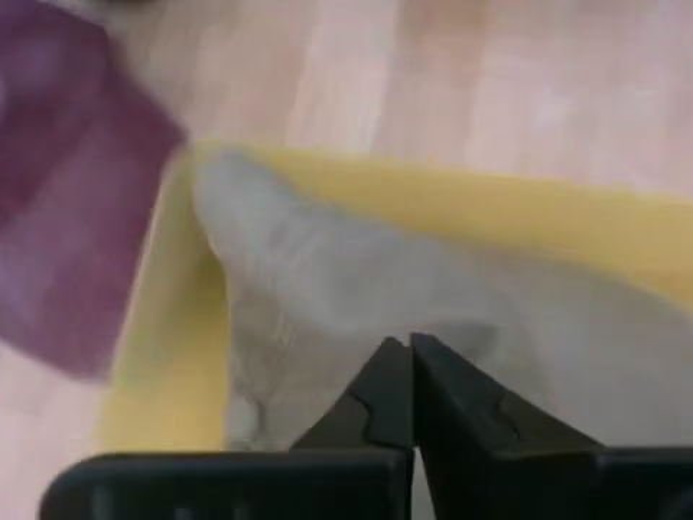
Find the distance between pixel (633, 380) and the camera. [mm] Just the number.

178

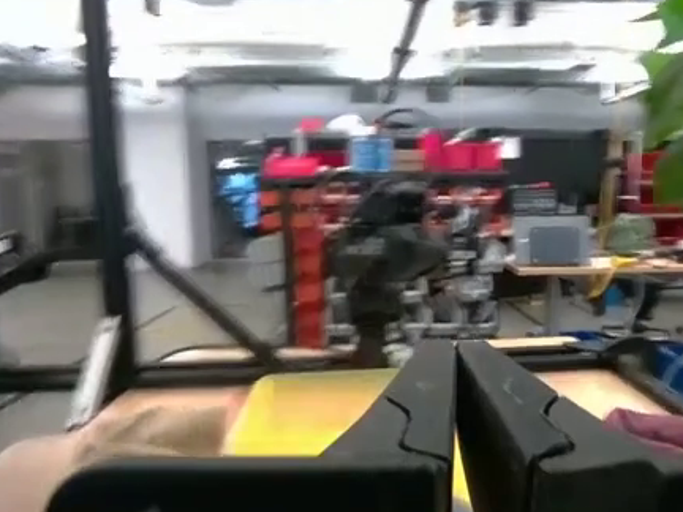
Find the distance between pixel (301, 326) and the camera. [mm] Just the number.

2566

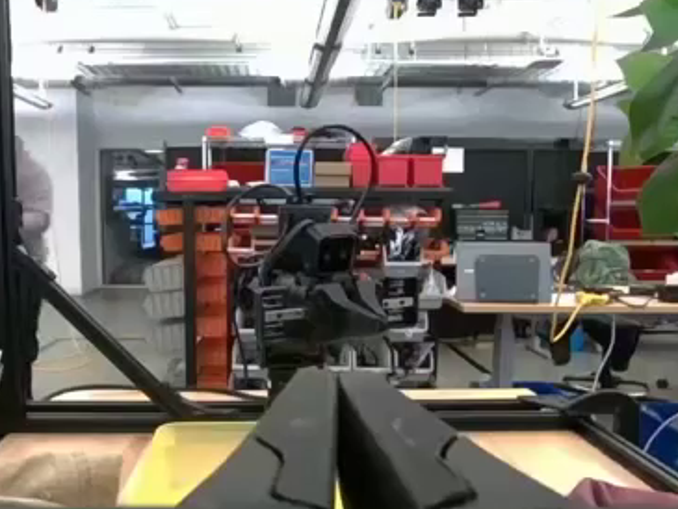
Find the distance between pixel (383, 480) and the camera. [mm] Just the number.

69

